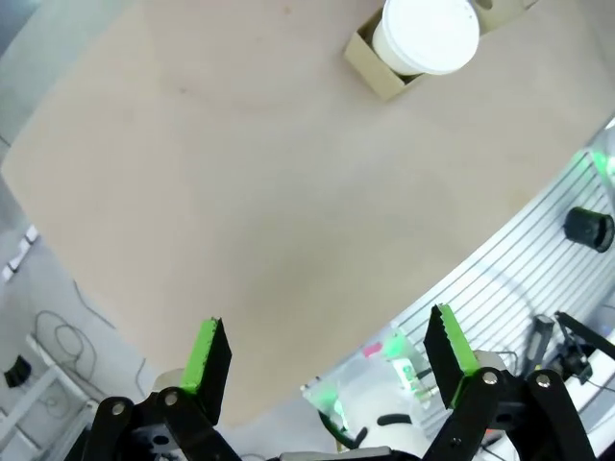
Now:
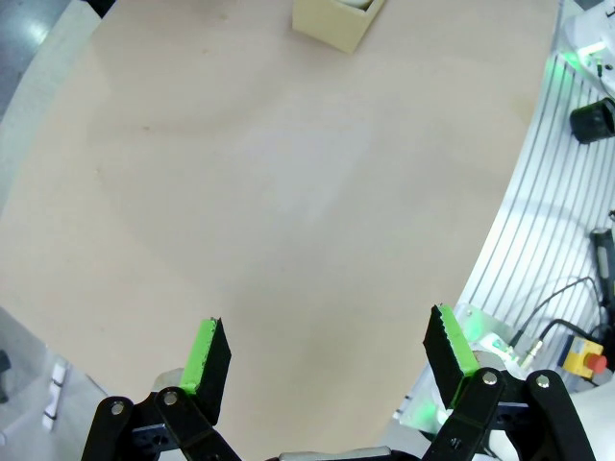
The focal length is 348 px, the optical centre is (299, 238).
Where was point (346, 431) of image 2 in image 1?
[258, 387]
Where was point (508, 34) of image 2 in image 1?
[552, 113]
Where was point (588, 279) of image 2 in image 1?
[513, 354]
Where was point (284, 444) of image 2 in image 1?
hidden
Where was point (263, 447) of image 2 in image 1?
hidden
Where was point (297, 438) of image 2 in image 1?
hidden
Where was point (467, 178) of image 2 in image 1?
[442, 230]
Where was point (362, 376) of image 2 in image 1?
[286, 352]
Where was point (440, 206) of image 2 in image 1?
[407, 245]
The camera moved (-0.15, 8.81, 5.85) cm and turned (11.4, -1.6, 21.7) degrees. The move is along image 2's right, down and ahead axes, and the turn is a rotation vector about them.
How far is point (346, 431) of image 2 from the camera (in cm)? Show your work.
In image 1: (258, 387)
Lens distortion: too large to triangulate
Estimated depth ≈ 40.1 cm
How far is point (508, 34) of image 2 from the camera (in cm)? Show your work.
In image 1: (552, 113)
Lens distortion: too large to triangulate
Estimated depth ≈ 49.7 cm
